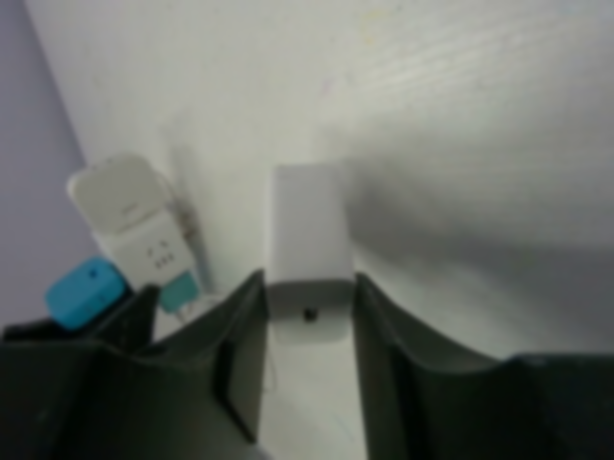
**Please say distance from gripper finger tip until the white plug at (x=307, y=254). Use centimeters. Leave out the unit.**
2.3

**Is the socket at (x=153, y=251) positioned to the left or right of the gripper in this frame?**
left

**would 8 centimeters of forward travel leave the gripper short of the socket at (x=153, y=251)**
yep

